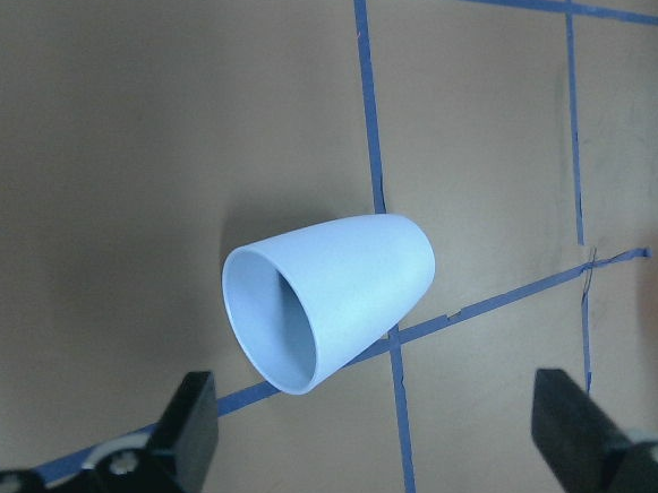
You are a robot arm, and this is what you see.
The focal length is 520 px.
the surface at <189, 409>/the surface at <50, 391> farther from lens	surface at <50, 391>
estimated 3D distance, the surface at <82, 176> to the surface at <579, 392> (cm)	20.9
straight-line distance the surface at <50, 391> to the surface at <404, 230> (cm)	18.1
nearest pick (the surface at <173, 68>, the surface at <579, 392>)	surface at <579, 392>
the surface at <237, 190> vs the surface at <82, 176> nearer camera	surface at <82, 176>
